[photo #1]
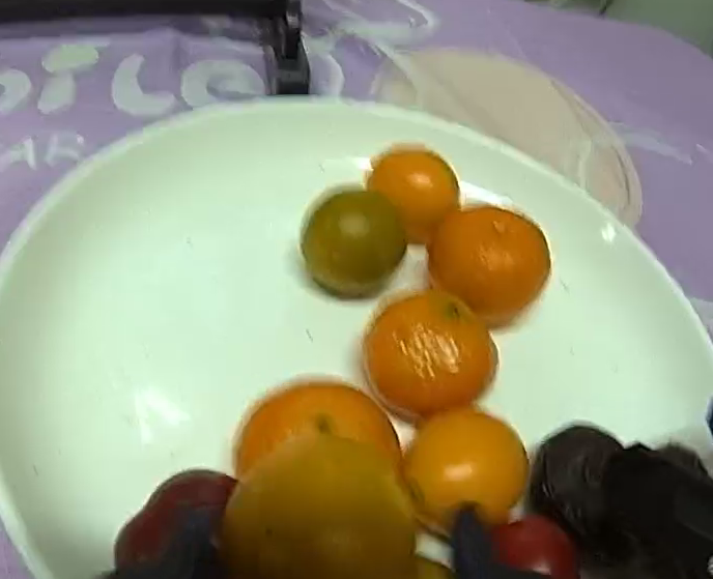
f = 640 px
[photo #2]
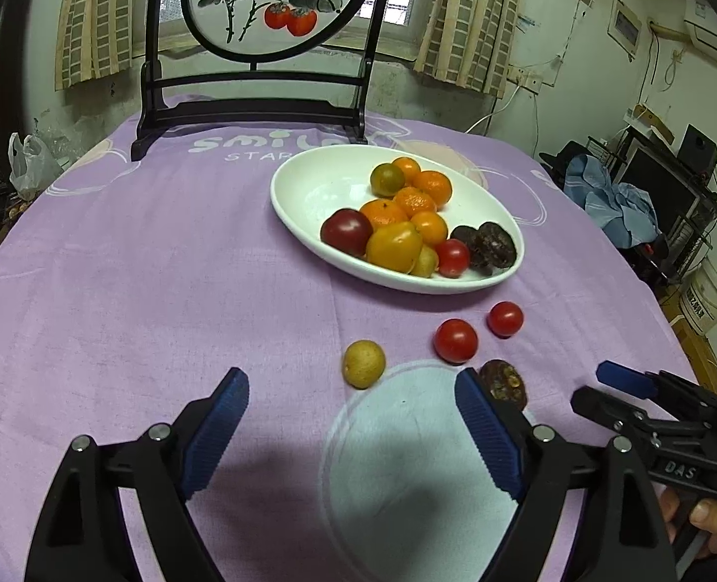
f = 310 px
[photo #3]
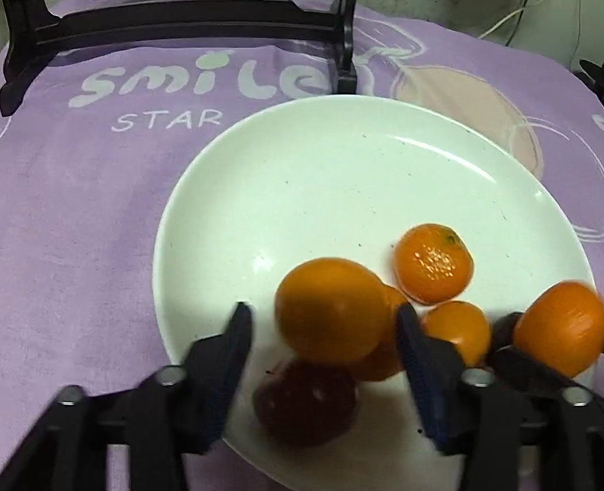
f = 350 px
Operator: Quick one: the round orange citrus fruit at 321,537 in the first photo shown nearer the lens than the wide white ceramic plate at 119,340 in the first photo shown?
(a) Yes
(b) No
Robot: (a) Yes
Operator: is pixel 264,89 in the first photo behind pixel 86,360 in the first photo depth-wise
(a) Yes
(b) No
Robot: (a) Yes
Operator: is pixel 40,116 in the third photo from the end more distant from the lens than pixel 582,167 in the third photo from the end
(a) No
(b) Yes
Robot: (a) No
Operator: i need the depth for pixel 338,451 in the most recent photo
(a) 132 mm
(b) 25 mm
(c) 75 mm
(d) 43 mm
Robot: (a) 132 mm
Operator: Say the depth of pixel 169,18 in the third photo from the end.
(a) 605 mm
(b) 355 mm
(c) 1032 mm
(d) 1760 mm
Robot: (b) 355 mm
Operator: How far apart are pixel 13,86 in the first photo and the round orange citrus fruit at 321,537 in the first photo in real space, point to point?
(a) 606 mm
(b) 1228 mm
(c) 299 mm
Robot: (c) 299 mm
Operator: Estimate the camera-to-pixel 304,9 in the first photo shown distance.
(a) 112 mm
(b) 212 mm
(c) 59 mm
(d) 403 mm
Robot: (d) 403 mm
